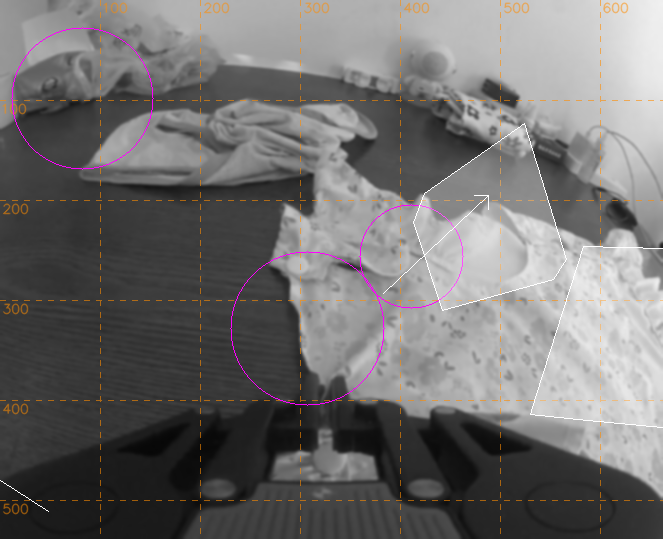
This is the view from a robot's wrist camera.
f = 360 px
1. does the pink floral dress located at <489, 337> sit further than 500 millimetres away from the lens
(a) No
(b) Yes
(a)
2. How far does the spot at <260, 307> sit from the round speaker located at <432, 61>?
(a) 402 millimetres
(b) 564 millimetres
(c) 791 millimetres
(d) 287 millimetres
(b)
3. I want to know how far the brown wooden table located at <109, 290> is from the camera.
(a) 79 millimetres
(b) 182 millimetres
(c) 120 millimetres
(b)
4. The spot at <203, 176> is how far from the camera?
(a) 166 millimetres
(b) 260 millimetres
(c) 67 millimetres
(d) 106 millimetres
(b)
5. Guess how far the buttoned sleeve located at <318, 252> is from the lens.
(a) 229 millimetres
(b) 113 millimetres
(a)
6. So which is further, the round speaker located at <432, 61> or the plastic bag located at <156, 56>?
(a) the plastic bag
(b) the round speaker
(b)
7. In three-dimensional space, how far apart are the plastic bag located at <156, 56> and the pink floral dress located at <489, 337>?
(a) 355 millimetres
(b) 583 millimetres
(b)
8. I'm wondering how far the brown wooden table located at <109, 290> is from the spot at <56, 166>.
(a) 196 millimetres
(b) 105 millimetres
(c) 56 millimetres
(a)
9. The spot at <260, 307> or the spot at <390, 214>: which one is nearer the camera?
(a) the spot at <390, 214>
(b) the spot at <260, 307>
(b)
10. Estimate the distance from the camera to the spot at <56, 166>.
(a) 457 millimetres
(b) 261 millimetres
(b)
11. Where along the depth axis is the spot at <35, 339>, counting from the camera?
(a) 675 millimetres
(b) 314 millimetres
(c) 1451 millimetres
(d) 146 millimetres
(d)
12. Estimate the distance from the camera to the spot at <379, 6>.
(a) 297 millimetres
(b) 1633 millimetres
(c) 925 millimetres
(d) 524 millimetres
(d)
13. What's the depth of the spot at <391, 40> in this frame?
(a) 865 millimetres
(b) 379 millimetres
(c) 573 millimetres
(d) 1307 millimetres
(c)
